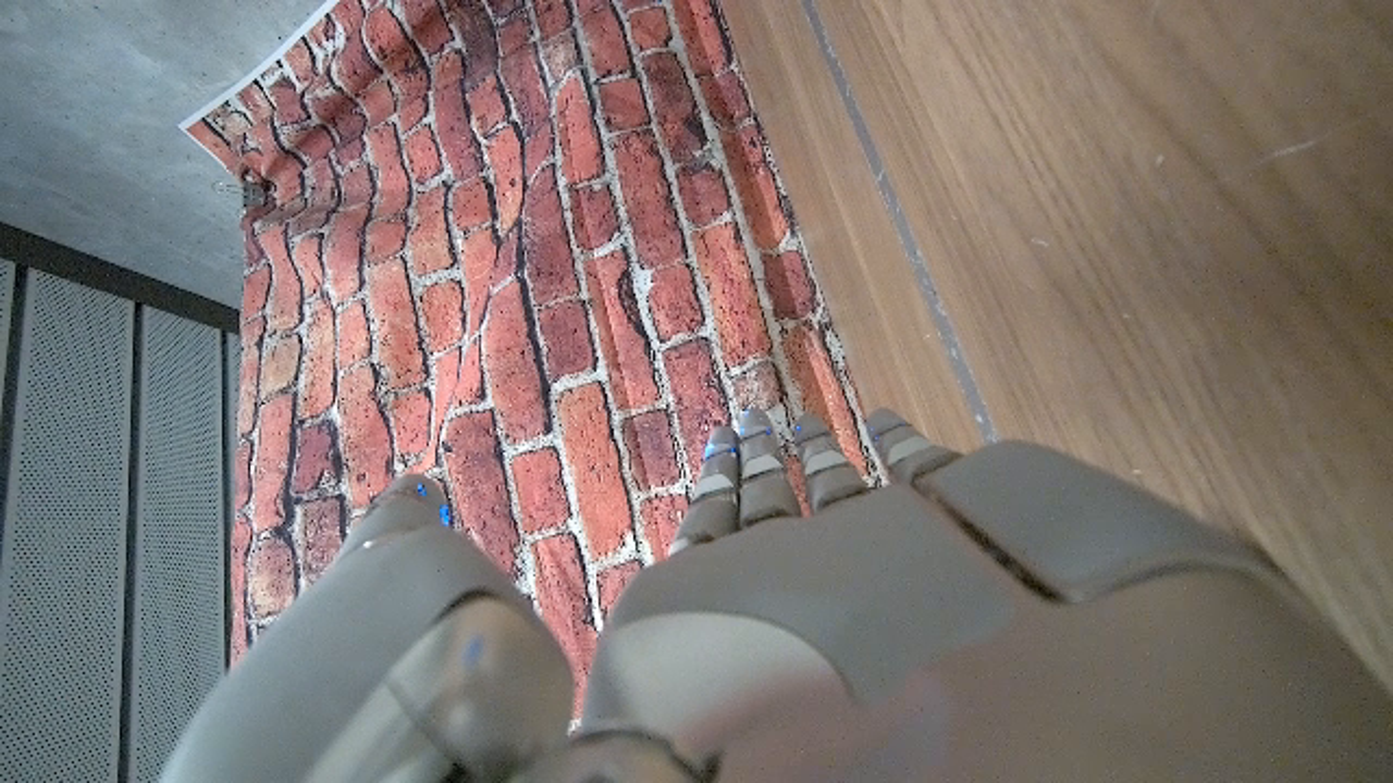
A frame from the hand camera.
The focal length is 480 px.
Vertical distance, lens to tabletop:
12.4 cm
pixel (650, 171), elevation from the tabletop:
15.6 cm
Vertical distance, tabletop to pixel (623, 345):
24.4 cm
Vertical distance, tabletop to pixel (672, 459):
22.1 cm
